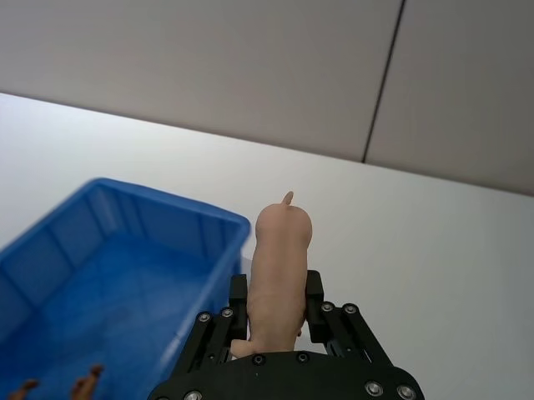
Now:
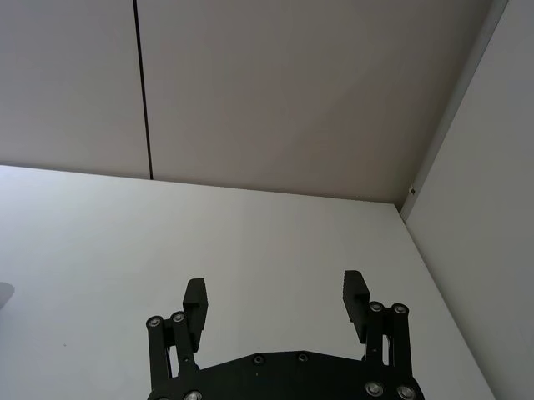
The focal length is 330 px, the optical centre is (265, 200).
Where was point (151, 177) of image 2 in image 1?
[363, 161]
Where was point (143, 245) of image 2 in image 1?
[377, 240]
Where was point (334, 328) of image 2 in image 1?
out of view
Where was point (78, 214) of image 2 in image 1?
[300, 194]
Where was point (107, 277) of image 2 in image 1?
[349, 274]
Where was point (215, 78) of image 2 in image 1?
[493, 46]
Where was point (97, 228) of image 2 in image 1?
[323, 213]
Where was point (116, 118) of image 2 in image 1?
[345, 92]
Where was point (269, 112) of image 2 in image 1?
out of view
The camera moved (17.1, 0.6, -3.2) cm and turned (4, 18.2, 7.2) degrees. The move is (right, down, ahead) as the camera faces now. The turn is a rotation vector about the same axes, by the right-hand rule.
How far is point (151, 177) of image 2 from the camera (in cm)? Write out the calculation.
In image 1: (363, 161)
Lens distortion: small
With the camera's turn undone = (363, 161) rotated by (-4, -18.2, -7.2) degrees = (251, 180)
Parallax in x = 251 − 151 = 100 px
Pixels from centre = 251 − 265 = -14 px
Depth = (focal length × move right − pixels from centre × move ahead) / parallax = (330 × 17.1 − (-14) × (-3.2)) / 100 = (5643 − 44.8) / 100 = 5598.2 / 100 = 56.0 cm
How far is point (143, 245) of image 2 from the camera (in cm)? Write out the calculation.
In image 1: (377, 240)
Lens distortion: small
With the camera's turn undone = (377, 240) rotated by (-4, -18.2, -7.2) degrees = (274, 254)
Parallax in x = 274 − 143 = 131 px
Pixels from centre = 274 − 265 = 9 px
Depth = (focal length × move right − pixels from centre × move ahead) / parallax = (330 × 17.1 − 9 × (-3.2)) / 131 = (5643 − (-28.8)) / 131 = 5671.8 / 131 = 43.3 cm
